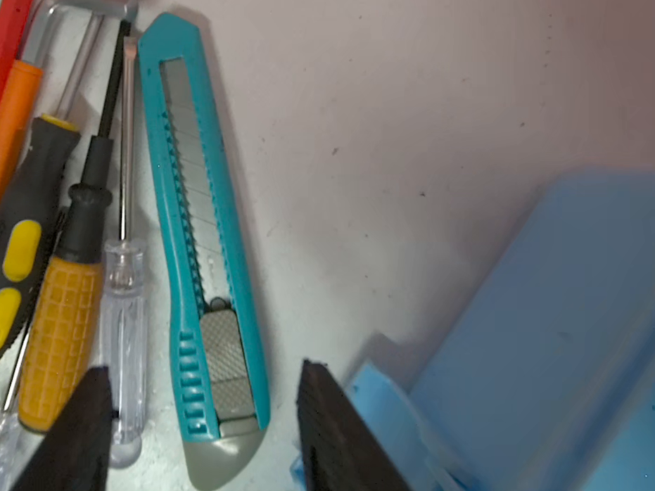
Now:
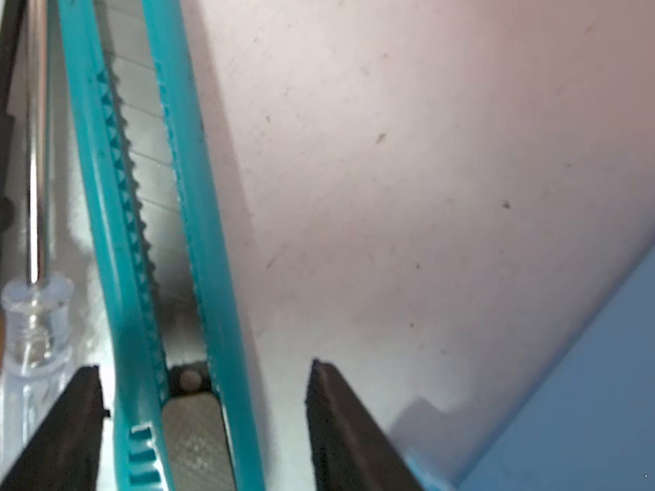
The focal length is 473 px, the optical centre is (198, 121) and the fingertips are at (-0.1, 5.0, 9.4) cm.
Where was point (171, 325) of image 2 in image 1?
[205, 268]
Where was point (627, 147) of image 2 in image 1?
[500, 154]
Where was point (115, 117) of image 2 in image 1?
[172, 138]
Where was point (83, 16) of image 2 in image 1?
[154, 81]
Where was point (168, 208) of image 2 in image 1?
[203, 193]
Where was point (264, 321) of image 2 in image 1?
[266, 271]
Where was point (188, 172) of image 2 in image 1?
[215, 172]
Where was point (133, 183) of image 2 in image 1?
[182, 177]
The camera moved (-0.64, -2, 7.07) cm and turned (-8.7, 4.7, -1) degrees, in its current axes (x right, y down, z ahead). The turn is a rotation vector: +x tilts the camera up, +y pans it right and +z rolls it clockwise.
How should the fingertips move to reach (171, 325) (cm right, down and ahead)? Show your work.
In image 1: (205, 268)
Lens distortion: small
Corrected for the turn = (205, 268) rotated by (8.7, -4.7, 1) degrees = (165, 192)
Parallax in y = 192 - 325 = -133 px
Pixels from centre = 192 - 121 = 71 px
Depth = (focal length * move down - pixels from centre * move ahead) / parallax = (473 * (-2) - 71 * 7.07) / (-133) = (-946 - 501.97) / (-133) = -1447.97 / (-133) = 10.9 cm
Right of the camera: about -0.6 cm
Down from the camera: about 4.4 cm
Offset = (right, down, depth) - fingertips = (-0.6, 4.4, 10.9) - (-0.1, 5.0, 9.4) = (-0.5, -0.6, 1.5) cm
Is that point where the fingertips would close? no
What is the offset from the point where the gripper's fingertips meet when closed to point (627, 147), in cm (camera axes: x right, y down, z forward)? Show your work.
In image 1: (500, 154)
Lens distortion: small
Corrected for the turn = (500, 154) rotated by (8.7, -4.7, 1) degrees = (448, 87)
Parallax in x = 448 - 627 = -179 px
Pixels from centre = 448 - 198 = 250 px
Depth = (focal length * move right - pixels from centre * move ahead) / parallax = (473 * (-0.64) - 250 * 7.07) / (-179) = (-302.72 - 1767.5) / (-179) = -2070.22 / (-179) = 11.6 cm
Right of the camera = (x - centre x) * depth / focal length = (627 - 198) * 11.6 / 473 = 10.5 cm
Down from the camera = (y - centre y) * depth / focal length = (147 - 121) * 11.6 / 473 = 0.6 cm
Offset = (right, down, depth) - fingertips = (10.5, 0.6, 11.6) - (-0.1, 5.0, 9.4) = (10.6, -4.4, 2.2) cm
Is that point where the fingertips would close? no
